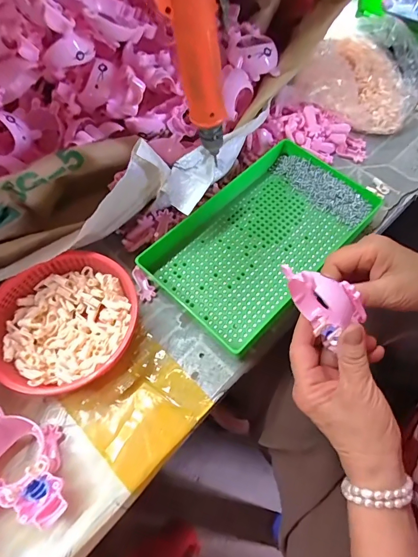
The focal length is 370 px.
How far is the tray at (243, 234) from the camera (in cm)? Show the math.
Edge pixels: (328, 165), (187, 312)
True size: about 23.0 cm
Size in pixels = sqrt((328 - 187)^2 + (312 - 165)^2) = 204 px
Distance from the camera = focal length * true size / size in pixels = 370 * 23.0 / 204 = 41.7 cm
